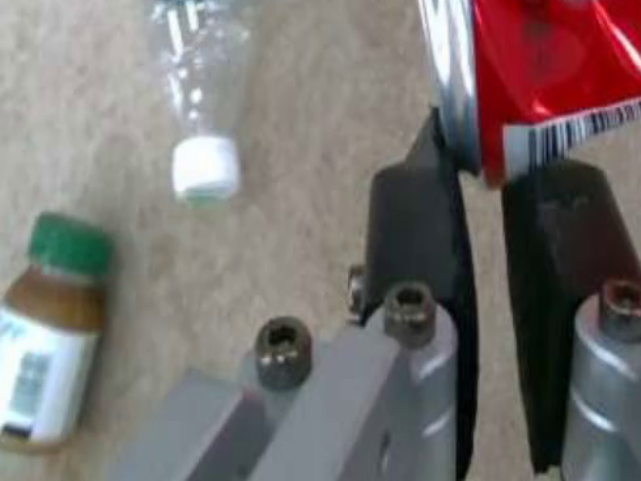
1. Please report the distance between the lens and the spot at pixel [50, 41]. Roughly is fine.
0.46 m
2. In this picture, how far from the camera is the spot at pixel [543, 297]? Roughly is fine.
0.09 m
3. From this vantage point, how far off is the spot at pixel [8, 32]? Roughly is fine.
0.48 m
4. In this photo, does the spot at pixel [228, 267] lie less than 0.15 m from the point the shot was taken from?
No
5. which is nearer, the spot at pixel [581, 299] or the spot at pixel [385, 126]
The spot at pixel [581, 299]
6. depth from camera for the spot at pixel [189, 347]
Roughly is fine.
0.37 m
